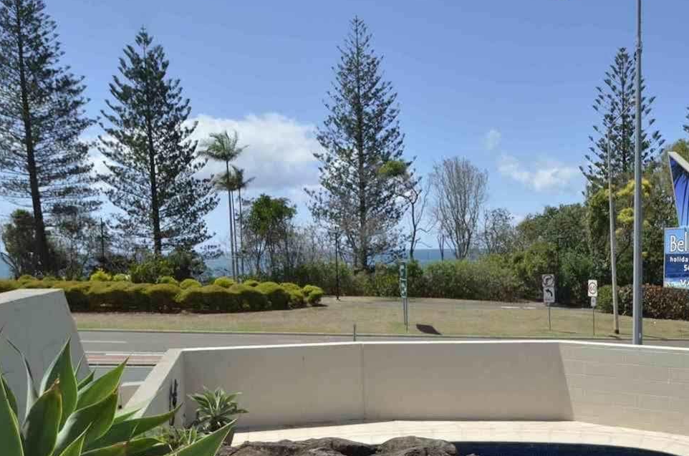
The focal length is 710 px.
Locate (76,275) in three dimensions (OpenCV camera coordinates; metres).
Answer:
(-12.34, 2.36, 36.92)

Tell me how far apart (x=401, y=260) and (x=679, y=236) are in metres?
27.1

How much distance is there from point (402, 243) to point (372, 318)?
18.6m

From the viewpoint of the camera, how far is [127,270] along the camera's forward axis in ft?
117

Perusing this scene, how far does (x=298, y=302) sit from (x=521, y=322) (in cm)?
790

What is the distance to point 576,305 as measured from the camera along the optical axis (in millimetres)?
27877

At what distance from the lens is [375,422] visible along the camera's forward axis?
852 centimetres

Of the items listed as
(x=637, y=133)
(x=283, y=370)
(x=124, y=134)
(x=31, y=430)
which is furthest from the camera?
(x=124, y=134)

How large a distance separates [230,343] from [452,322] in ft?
23.3

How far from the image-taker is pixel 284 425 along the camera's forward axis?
8.61m

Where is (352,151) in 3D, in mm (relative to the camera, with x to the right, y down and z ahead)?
(664, -4185, 40176)

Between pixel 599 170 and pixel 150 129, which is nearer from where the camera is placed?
pixel 599 170

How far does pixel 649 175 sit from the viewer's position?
31.8 metres

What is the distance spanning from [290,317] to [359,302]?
552 cm

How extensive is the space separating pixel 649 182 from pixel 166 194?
23454mm

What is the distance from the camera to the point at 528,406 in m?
8.21

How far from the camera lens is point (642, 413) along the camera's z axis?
7501 millimetres

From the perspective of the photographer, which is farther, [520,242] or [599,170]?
[520,242]

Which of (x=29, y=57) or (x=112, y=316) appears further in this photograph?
(x=29, y=57)

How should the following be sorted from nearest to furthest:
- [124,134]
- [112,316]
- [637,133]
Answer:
[637,133]
[112,316]
[124,134]

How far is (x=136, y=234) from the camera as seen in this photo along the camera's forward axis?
38531 mm

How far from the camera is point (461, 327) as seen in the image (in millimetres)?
20784

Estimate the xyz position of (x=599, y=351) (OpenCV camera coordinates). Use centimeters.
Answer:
(299, 145, 788)
